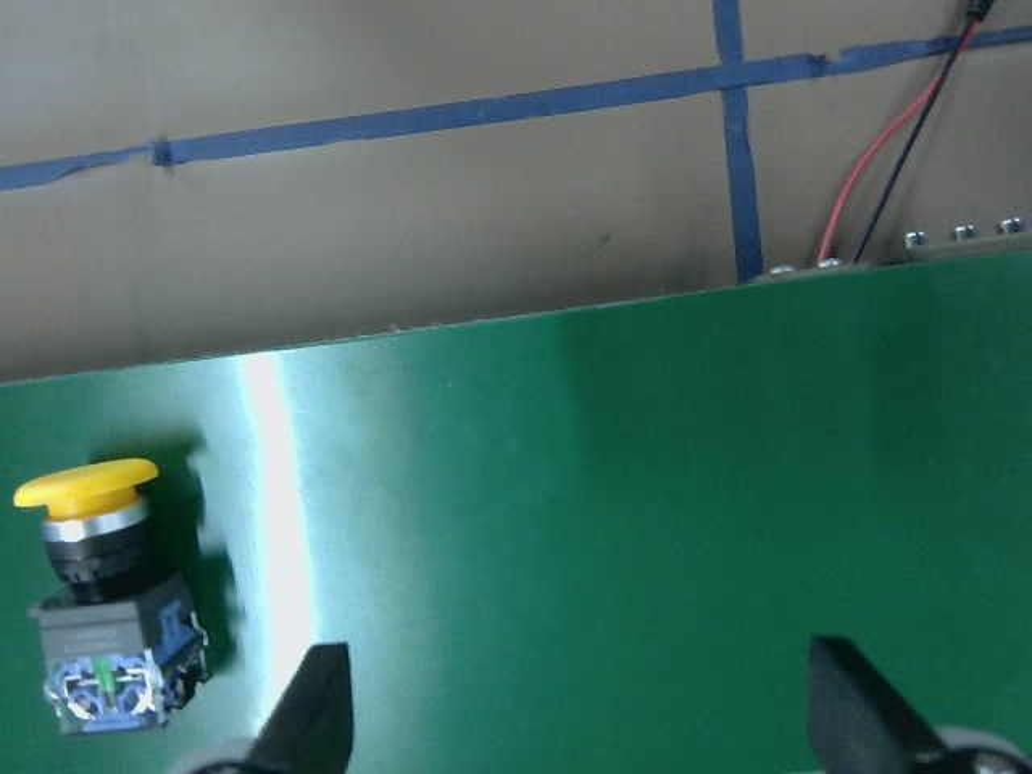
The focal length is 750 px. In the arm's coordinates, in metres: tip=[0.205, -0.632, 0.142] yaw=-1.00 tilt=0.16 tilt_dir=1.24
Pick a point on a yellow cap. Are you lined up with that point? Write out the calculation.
Yellow cap: at (91, 491)
Where the gripper would land: (582, 581)
Error right in the picture ≈ -0.151 m
Error up in the picture ≈ 0.030 m
Picture right, in the arm's axes = (cos(yaw), sin(yaw)) = (cos(-1.00), sin(-1.00)) = (0.540, -0.841)
Picture up, in the arm's axes = (-sin(yaw), cos(yaw)) = (0.841, 0.540)
Move = error right · picture right + error up · picture up = -0.151 · (0.540, -0.841) + 0.030 · (0.841, 0.540) = (-0.056, 0.143) m
New position = tip + move = (0.205, -0.632) + (-0.056, 0.143) = (0.149, -0.489) m
Length of the move = √((-0.056)² + 0.143²) = 0.154 m
Lined up (within 0.02 m)? 0.154 ≥ 0.02, so no
